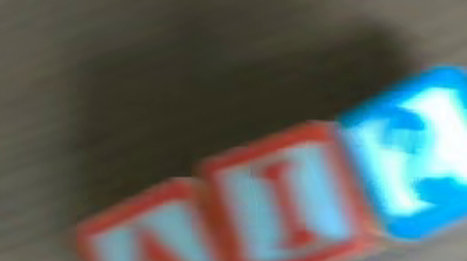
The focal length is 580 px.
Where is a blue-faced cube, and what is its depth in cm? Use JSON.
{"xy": [439, 167], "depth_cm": 12.4}
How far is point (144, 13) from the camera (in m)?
0.160
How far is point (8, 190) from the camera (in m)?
0.163
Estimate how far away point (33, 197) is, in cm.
16.2
